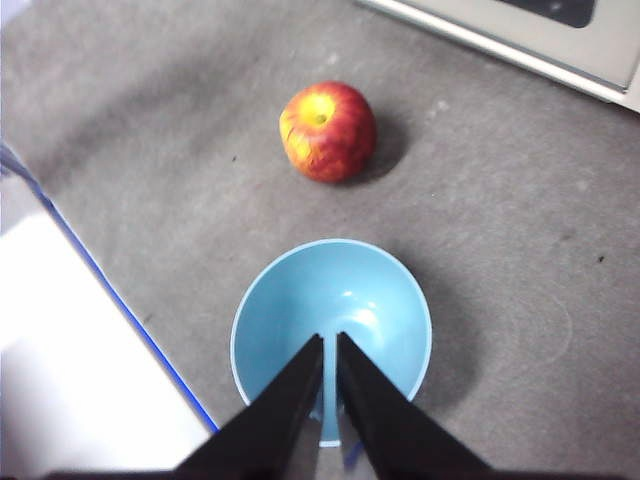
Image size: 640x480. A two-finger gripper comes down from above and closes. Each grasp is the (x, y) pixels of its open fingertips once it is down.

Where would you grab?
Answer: [[330, 331], [348, 238]]

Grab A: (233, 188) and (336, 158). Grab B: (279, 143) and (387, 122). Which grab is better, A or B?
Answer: B

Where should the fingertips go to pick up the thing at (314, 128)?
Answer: [[279, 161], [385, 115]]

